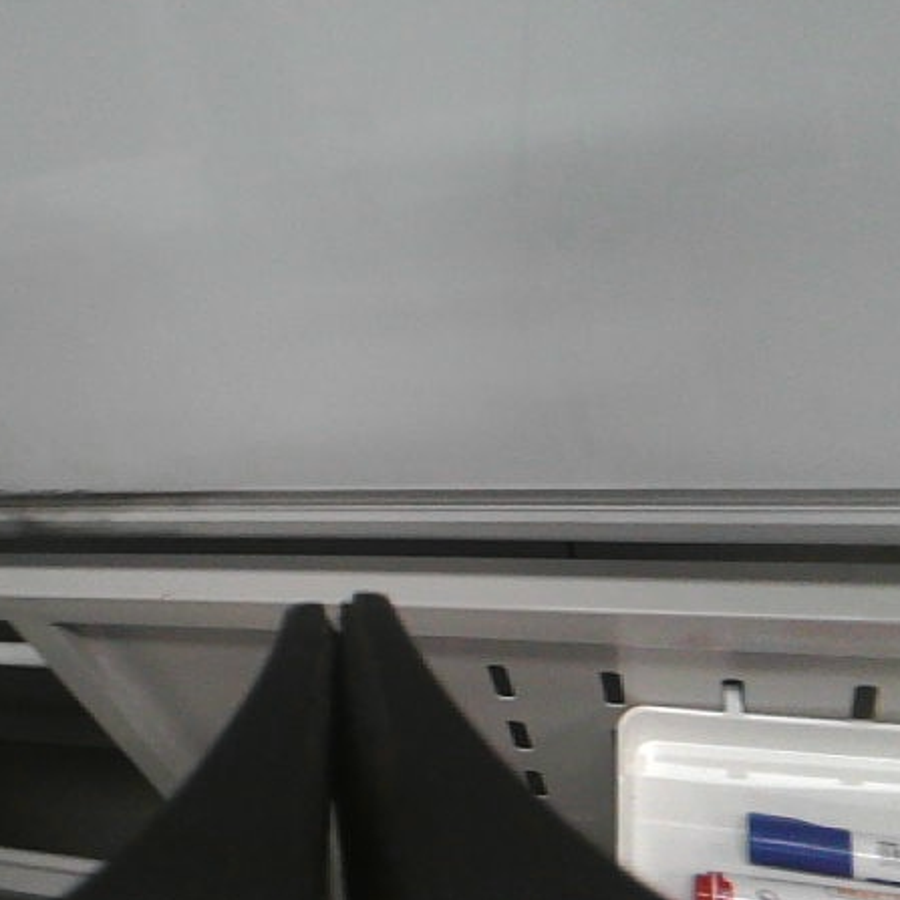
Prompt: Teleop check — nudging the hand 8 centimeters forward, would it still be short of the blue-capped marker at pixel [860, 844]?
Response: yes

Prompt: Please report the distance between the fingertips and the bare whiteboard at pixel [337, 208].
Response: 12.8 centimeters

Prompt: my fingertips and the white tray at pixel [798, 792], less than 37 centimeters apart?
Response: yes

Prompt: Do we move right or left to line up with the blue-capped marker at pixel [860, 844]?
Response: right

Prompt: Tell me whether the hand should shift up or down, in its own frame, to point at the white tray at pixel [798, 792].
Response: down

